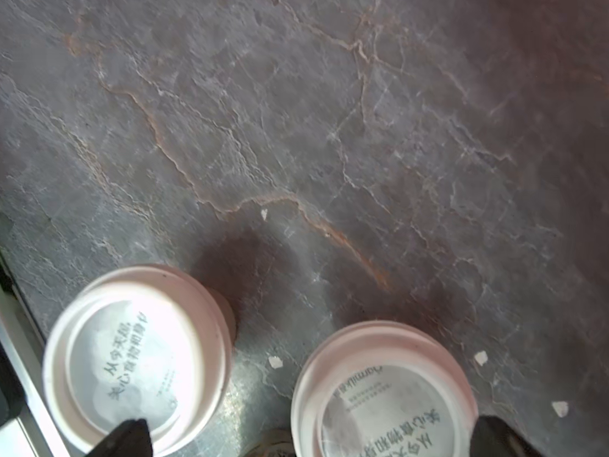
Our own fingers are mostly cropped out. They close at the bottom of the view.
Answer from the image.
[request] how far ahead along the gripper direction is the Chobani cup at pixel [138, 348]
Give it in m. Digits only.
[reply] 0.055
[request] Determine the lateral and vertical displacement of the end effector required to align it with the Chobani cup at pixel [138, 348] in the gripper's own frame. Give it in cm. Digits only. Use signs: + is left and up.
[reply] +7.1, -2.2
